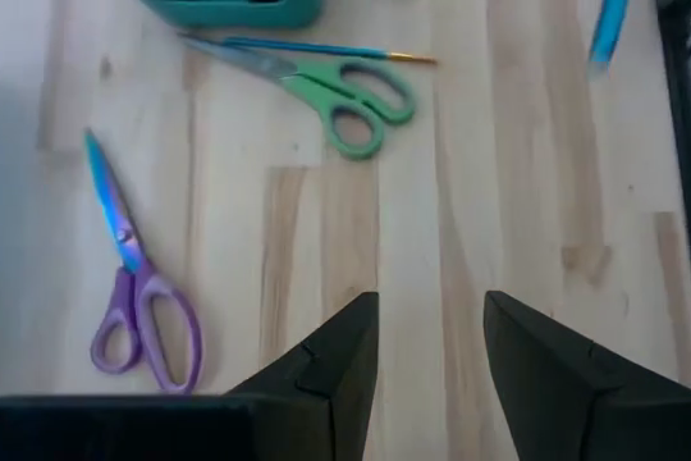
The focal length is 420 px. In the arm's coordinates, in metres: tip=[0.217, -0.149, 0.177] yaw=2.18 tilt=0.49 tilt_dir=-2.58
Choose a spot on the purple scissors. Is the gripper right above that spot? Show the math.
Purple scissors: pixel (142, 286)
Where the gripper would land: (404, 298)
Offset right in the image ≈ -0.186 m
Offset up in the image ≈ 0.009 m
Image right, in the arm's axes = (cos(yaw), sin(yaw)) = (cos(2.18), sin(2.18)) = (-0.572, 0.820)
Image up, in the arm's axes = (-sin(yaw), cos(yaw)) = (-0.820, -0.572)
Move = offset right × image right + offset up × image up = -0.186 × (-0.572, 0.820) + 0.009 × (-0.820, -0.572) = (0.099, -0.158) m
Goal = tip + move = (0.217, -0.149) + (0.099, -0.158) = (0.316, -0.307) m
Length of the move = √(0.099² + (-0.158)²) = 0.186 m
Lined up (within 0.02 m)? 0.186 ≥ 0.02, so no
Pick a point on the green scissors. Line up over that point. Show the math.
Green scissors: pixel (310, 78)
Where the gripper would land: (404, 298)
Offset right in the image ≈ -0.072 m
Offset up in the image ≈ 0.169 m
Image right, in the arm's axes = (cos(yaw), sin(yaw)) = (cos(2.18), sin(2.18)) = (-0.572, 0.820)
Image up, in the arm's axes = (-sin(yaw), cos(yaw)) = (-0.820, -0.572)
Move = offset right × image right + offset up × image up = -0.072 × (-0.572, 0.820) + 0.169 × (-0.820, -0.572) = (-0.097, -0.156) m
Goal = tip + move = (0.217, -0.149) + (-0.097, -0.156) = (0.120, -0.305) m
Length of the move = √((-0.097)² + (-0.156)²) = 0.184 m
Lined up before the move (within 0.02 m)? 0.184 ≥ 0.02, so no
